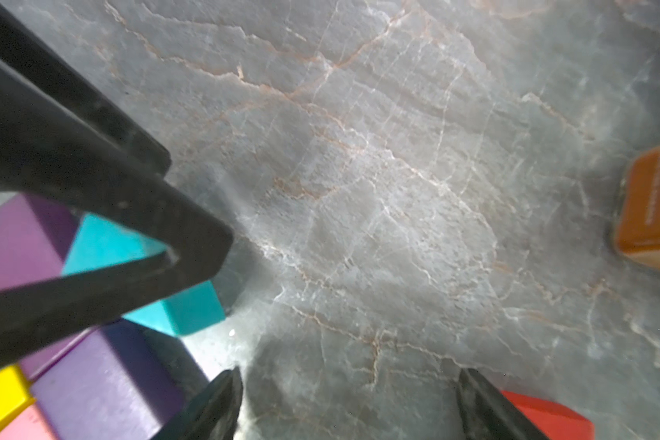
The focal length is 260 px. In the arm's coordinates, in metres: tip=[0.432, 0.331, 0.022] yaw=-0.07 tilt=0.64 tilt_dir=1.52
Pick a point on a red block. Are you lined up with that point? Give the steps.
Red block: pixel (549, 421)
Where the gripper would land if it went straight down: (351, 375)
Gap right in the picture ≈ 0.066 m
Gap up in the picture ≈ -0.008 m
Picture right, in the arm's axes = (cos(yaw), sin(yaw)) = (cos(-0.07), sin(-0.07)) = (0.998, -0.070)
Picture up, in the arm's axes = (-sin(yaw), cos(yaw)) = (0.070, 0.998)
Move = gap right × picture right + gap up × picture up = 0.066 × (0.998, -0.070) + (-0.008) × (0.070, 0.998) = (0.065, -0.013) m
New position = tip + move = (0.432, 0.331) + (0.065, -0.013) = (0.497, 0.318) m
Length of the move = √(0.065² + (-0.013)²) = 0.066 m
Lined up (within 0.02 m)? 0.066 ≥ 0.02, so no
